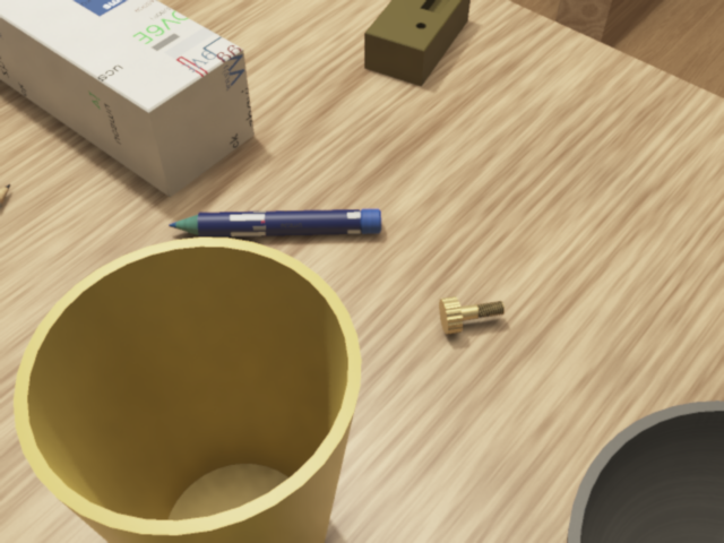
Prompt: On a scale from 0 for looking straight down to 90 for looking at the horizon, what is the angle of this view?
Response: Roughly 38°

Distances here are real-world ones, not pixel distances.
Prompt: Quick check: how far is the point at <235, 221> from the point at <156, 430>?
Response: Roughly 12.1 centimeters

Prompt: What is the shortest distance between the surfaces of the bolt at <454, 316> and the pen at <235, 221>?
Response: Roughly 4.6 centimeters

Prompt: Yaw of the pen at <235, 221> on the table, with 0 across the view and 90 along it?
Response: Roughly 2°

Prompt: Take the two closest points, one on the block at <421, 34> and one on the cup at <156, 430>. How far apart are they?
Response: Roughly 21.5 centimeters

